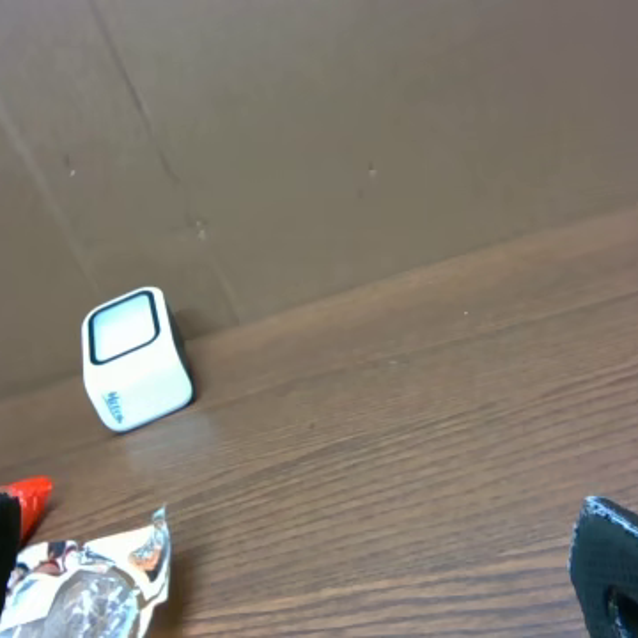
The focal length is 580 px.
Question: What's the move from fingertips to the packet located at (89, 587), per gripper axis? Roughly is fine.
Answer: 11 centimetres to the left, 19 centimetres down and 15 centimetres forward, gripper frame.

